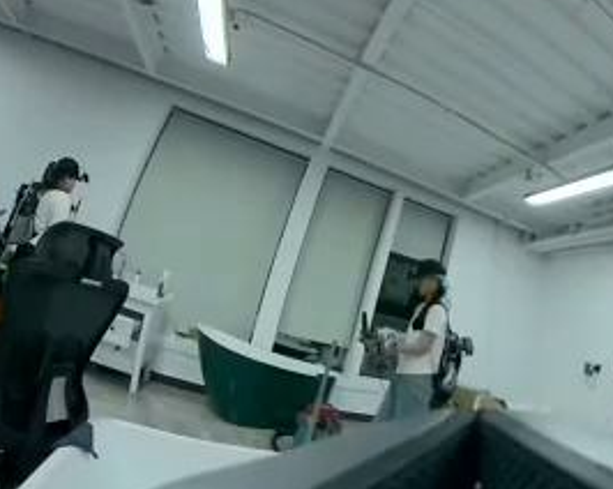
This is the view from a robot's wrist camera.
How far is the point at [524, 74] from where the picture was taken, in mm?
1806 millimetres.
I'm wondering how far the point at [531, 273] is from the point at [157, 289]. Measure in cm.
418.7 centimetres.
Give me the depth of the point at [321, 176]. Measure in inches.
145.7 inches.
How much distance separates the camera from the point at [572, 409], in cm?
274.0 centimetres.
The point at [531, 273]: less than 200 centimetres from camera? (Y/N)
N.
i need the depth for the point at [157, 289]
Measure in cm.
322.3 centimetres.
